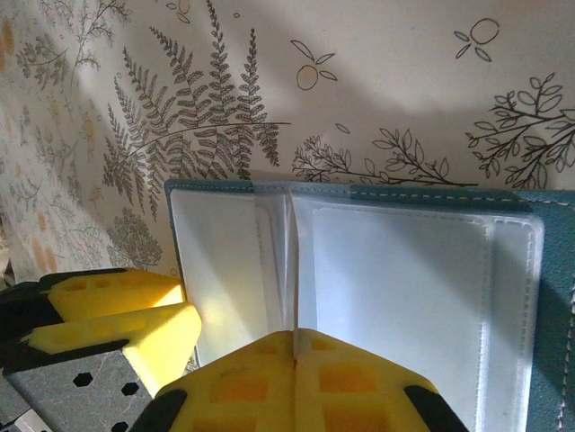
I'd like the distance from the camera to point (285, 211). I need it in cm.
Roughly 12cm
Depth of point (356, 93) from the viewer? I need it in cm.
Roughly 10cm
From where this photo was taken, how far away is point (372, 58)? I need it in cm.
Roughly 10cm
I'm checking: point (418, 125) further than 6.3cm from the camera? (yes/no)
Yes
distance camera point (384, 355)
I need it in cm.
Roughly 11cm
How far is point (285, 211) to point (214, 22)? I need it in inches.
Roughly 3in
